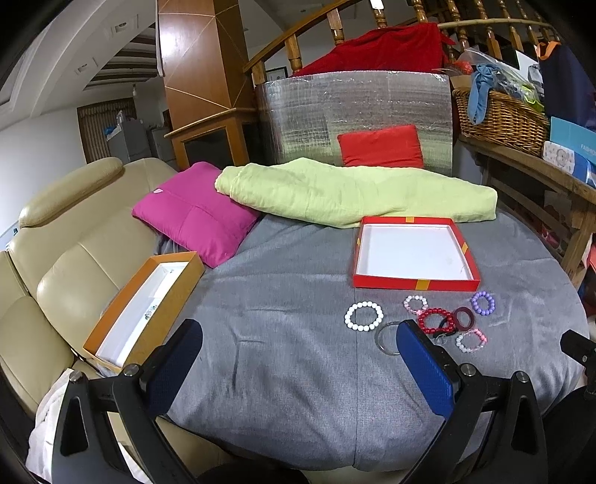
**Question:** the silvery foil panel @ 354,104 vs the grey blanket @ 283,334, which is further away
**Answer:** silvery foil panel

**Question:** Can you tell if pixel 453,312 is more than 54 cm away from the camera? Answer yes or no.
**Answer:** No.

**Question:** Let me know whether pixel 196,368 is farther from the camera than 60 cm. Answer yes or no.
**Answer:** No.

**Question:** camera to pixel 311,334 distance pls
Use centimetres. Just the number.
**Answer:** 35.7

